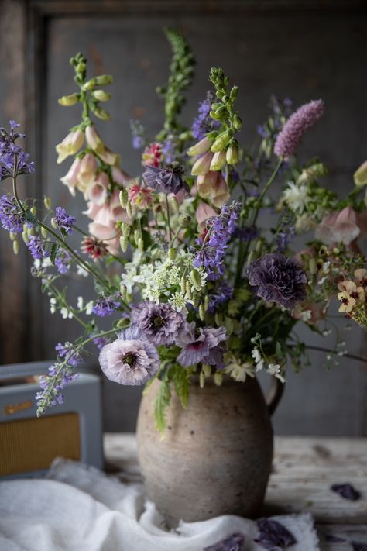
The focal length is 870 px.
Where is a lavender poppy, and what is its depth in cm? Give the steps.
Pixel: (129, 358)
Endpoints: (101, 366), (156, 351)
Apparent span = √((156 - 101)² + (366 - 351)²) = 57 px
Physical span ≈ 6.5 cm
Depth = focal length × physical span / apparent span = 870 × 6.5 / 57 = 99.2 cm
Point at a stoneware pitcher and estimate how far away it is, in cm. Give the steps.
Pixel: (208, 450)
Endpoints: (157, 507), (275, 380)
Apparent span = √((275 - 157)² + (507 - 380)²) = 173 px
Physical span ≈ 22.9 cm
Depth = focal length × physical span / apparent span = 870 × 22.9 / 173 = 115.2 cm
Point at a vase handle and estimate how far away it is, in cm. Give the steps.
Pixel: (275, 394)
Endpoints: (270, 414), (278, 379)
Apparent span = √((278 - 270)² + (414 - 379)²) = 36 px
Physical span ≈ 5.2 cm
Depth = focal length × physical span / apparent span = 870 × 5.2 / 36 = 125.7 cm
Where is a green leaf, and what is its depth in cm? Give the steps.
Pixel: (162, 405)
Endpoints: (162, 436), (166, 377)
Apparent span = √((166 - 162)² + (436 - 377)²) = 59 px
Physical span ≈ 7.7 cm
Depth = focal length × physical span / apparent span = 870 × 7.7 / 59 = 113.5 cm
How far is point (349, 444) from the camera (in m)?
1.490
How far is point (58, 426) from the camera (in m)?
1.329
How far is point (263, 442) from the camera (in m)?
1.167
